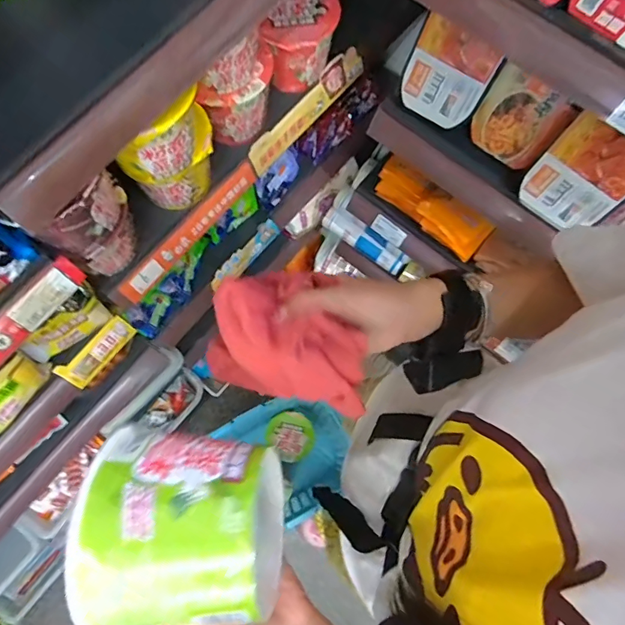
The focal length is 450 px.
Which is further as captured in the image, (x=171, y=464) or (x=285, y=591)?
(x=285, y=591)

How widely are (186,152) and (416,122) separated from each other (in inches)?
16.08

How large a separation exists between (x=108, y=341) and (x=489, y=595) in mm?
688

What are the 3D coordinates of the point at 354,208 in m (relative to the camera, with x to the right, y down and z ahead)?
(0.097, -0.245, 1.082)

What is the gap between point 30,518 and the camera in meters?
0.967

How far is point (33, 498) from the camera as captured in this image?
98.1 centimetres

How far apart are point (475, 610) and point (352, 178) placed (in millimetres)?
1132

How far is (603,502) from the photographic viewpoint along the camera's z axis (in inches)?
8.62

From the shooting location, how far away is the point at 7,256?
496 mm

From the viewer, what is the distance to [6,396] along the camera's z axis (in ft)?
2.110

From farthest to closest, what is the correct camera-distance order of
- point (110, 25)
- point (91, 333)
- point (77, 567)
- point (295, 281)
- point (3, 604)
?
point (3, 604), point (91, 333), point (110, 25), point (295, 281), point (77, 567)

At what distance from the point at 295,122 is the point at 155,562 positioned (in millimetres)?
759

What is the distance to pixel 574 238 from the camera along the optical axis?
1.212 feet

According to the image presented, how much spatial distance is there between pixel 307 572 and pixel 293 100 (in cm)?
131.2

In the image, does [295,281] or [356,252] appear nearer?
[295,281]

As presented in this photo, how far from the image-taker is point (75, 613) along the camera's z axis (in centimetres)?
25.6

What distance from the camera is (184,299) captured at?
39.10 inches

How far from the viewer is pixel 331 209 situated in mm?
1225

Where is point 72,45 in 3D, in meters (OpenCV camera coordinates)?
(-0.338, -0.374, 0.640)

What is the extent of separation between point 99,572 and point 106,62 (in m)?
0.686

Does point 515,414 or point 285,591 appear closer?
point 515,414

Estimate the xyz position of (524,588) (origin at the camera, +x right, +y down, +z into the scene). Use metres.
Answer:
(0.114, 0.149, 0.241)

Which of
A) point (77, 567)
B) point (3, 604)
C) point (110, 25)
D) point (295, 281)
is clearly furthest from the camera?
point (3, 604)
